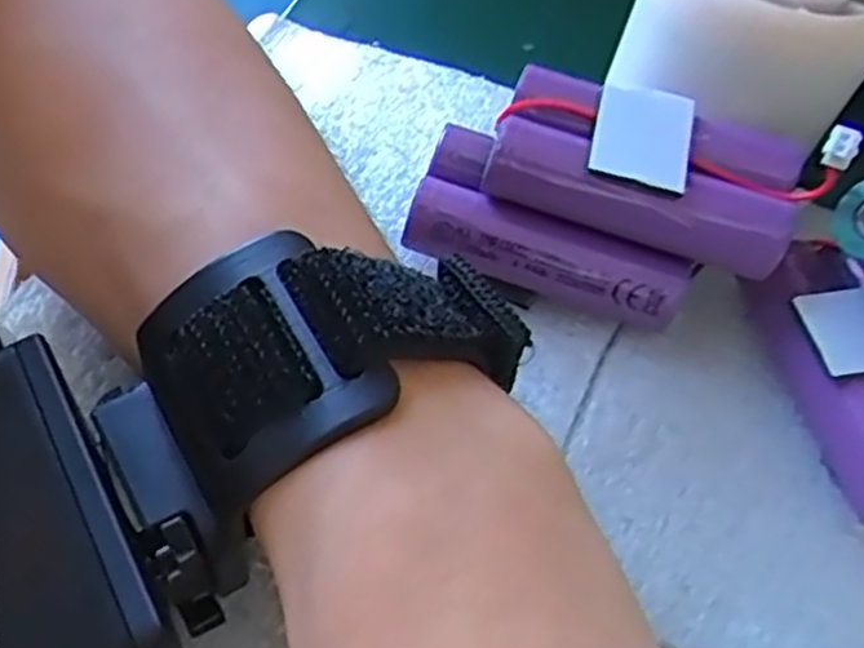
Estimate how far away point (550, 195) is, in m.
0.189
